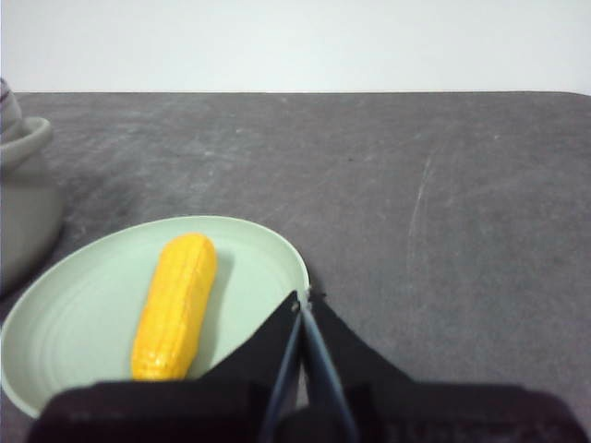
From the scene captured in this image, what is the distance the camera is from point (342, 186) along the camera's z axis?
0.461 meters

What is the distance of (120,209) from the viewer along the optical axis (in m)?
0.443

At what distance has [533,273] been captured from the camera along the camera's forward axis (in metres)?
0.325

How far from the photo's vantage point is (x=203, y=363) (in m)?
0.265

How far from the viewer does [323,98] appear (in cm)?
74.1

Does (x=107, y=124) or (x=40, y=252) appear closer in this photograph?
(x=40, y=252)

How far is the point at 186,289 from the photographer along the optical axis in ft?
0.892

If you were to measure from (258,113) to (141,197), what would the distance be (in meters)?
0.286

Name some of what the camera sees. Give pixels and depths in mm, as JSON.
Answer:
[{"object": "corn", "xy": [176, 305], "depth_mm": 260}, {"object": "steamer", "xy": [23, 211], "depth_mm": 311}]

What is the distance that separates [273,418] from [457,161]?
470 millimetres

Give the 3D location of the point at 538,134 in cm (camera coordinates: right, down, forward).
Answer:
(31.1, -11.3, 55.2)

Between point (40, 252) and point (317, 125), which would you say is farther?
point (317, 125)

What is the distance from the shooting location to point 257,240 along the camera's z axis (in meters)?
0.352

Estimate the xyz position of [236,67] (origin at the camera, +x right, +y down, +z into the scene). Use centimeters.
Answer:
(-12.3, -28.3, 77.4)

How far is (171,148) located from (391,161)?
0.300 meters

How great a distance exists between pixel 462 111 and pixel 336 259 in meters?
0.413

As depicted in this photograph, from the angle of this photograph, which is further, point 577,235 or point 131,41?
point 131,41

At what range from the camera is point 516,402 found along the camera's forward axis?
0.180 ft
